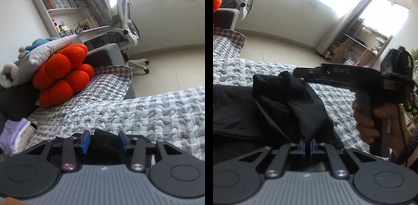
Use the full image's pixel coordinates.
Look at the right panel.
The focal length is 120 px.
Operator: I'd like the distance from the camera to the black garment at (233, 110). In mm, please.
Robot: 149 mm.
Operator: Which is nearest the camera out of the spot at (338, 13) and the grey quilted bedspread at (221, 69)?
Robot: The grey quilted bedspread at (221, 69).
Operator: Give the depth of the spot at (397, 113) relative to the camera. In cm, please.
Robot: 15.2 cm.
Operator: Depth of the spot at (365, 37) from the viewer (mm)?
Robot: 2150 mm.
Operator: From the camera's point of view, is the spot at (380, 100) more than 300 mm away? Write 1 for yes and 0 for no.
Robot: 0
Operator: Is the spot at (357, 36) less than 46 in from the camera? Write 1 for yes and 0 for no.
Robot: 0
